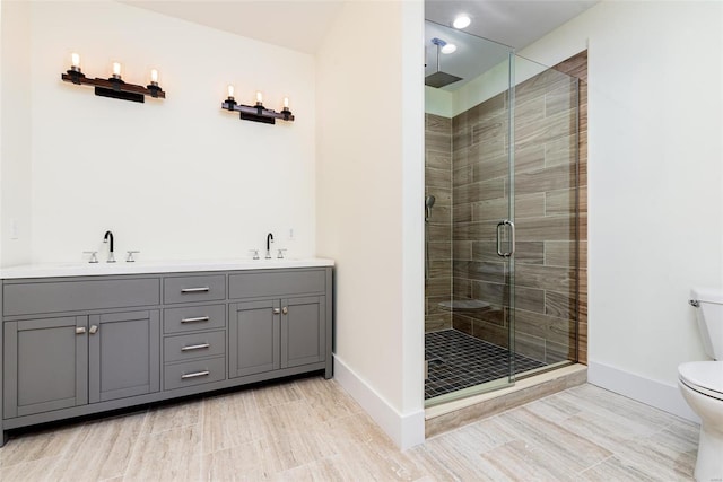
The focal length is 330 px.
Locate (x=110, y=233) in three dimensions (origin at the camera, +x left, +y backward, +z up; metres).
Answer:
(1.66, -2.21, 0.05)

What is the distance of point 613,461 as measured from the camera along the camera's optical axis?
58.5 inches

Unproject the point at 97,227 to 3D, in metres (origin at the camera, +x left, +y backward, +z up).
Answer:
(1.75, -2.22, 0.09)

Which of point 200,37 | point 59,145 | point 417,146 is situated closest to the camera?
point 417,146

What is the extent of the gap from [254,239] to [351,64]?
4.86 feet

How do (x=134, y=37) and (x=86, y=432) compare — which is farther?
(x=134, y=37)

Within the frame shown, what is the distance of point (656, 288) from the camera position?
197 centimetres

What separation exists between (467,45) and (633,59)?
1.03m

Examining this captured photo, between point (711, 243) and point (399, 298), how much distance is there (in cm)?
166

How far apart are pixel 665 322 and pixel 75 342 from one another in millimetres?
3274

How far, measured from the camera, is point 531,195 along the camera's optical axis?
2.63 meters

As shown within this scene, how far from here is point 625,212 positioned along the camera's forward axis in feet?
6.91

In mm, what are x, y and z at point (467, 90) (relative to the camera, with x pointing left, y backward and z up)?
(-919, -2908, 1307)

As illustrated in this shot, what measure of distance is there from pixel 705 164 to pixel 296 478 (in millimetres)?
2540

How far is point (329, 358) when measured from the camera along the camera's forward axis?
2.42m

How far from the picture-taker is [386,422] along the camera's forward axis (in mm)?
1720

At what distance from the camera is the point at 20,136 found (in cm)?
196

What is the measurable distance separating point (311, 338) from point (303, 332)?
0.24ft

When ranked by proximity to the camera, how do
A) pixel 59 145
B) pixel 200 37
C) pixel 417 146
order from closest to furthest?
pixel 417 146 < pixel 59 145 < pixel 200 37

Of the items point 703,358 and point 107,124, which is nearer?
point 703,358

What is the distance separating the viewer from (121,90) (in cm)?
223

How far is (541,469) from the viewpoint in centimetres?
144
